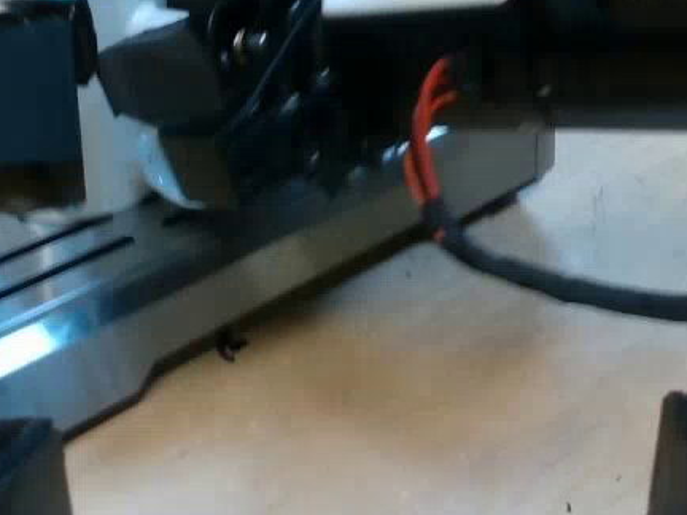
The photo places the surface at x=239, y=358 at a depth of 39.2 centimeters.
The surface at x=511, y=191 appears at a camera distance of 47.1 centimeters.
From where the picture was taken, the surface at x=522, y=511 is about 35.5 centimeters away.
